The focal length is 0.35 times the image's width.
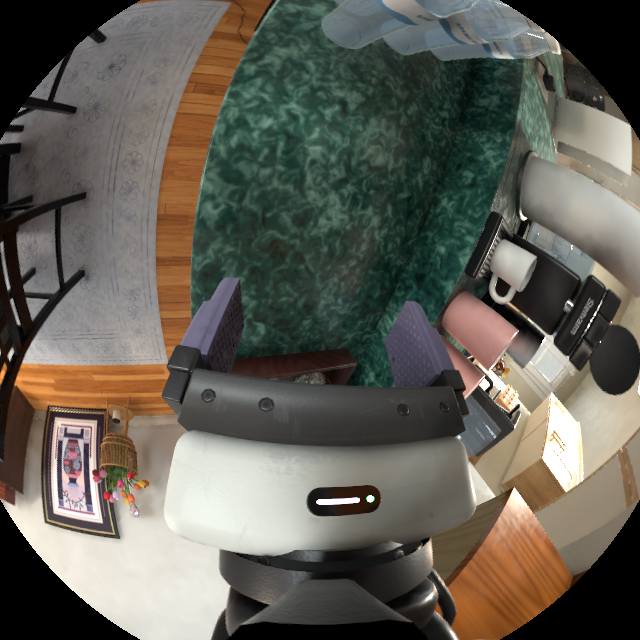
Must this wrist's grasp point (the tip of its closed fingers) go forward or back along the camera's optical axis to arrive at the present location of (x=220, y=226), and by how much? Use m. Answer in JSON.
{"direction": "forward", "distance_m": 0.075}

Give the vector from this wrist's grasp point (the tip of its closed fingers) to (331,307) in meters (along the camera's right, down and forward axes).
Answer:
(0.017, -0.016, 0.222)

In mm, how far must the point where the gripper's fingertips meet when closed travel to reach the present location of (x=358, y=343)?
333

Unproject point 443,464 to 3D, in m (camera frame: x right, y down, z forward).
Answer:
(0.038, 0.044, 0.050)

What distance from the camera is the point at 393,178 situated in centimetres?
25.4

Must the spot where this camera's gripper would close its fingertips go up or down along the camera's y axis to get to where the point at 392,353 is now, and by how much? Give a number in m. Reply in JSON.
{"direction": "down", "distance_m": 0.025}

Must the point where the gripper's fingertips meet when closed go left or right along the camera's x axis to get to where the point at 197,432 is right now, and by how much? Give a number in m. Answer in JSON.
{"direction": "left", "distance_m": 0.035}

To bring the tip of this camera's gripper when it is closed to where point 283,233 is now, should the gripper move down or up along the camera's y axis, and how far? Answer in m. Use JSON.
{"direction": "up", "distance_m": 0.098}

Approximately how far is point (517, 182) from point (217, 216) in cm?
45.8

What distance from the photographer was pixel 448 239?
29.3 centimetres

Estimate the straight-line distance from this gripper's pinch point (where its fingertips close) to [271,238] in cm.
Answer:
15.5

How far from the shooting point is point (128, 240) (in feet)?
2.519

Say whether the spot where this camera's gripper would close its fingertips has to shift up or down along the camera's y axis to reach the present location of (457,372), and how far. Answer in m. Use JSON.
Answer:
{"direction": "down", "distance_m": 0.028}

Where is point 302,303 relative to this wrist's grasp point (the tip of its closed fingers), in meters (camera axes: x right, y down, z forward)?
(-0.027, -0.020, 0.191)

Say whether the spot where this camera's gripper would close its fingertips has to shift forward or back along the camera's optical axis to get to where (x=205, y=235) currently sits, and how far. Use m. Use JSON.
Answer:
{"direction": "forward", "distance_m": 0.073}

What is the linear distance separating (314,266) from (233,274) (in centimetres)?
10.8

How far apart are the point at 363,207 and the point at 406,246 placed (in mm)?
121

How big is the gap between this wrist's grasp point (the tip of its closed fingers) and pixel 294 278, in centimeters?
17.1

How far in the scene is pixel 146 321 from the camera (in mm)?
1062

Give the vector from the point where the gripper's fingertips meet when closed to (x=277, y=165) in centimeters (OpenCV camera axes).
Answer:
(-4.6, -15.9, 6.0)
